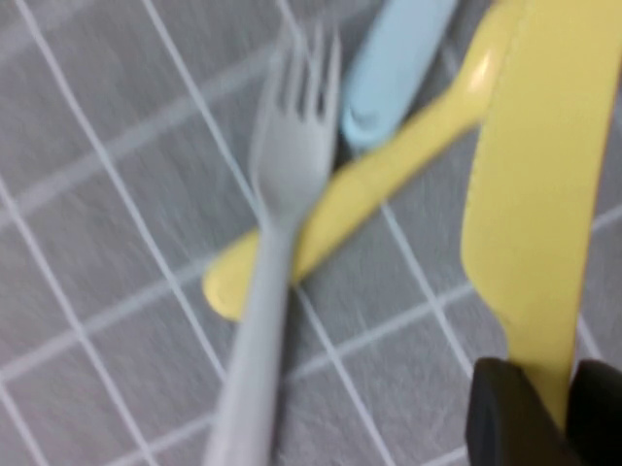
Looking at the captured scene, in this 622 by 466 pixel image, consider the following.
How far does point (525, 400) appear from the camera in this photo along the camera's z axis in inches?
3.80

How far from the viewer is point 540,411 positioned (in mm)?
93

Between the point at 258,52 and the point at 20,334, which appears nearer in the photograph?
the point at 258,52

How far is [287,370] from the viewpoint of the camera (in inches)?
7.99

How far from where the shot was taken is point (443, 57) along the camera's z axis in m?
0.18

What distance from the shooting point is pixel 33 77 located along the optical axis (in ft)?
0.64

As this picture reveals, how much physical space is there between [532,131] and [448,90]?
0.334ft

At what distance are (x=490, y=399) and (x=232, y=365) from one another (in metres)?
0.12

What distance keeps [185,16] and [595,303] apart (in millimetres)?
160

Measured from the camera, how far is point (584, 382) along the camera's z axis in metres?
0.11

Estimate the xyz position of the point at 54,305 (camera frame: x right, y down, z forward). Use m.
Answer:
(-0.088, 0.021, 0.207)

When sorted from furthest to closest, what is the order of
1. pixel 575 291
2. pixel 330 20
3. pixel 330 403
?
pixel 330 403 → pixel 330 20 → pixel 575 291

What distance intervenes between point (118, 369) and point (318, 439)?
0.07 meters

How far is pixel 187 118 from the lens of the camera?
7.60 inches

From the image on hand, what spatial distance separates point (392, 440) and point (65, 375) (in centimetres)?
11.7

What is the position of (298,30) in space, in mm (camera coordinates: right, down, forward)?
(-3, -67, 185)

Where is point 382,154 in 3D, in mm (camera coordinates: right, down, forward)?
(23, -29, 188)

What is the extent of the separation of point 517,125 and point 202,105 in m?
0.12

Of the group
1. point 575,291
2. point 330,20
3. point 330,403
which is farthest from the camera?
point 330,403

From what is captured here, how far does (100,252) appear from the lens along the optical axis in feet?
0.67

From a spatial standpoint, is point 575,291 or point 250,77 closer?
point 575,291

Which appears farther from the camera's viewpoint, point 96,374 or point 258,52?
point 96,374

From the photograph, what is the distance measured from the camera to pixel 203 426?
8.20 inches
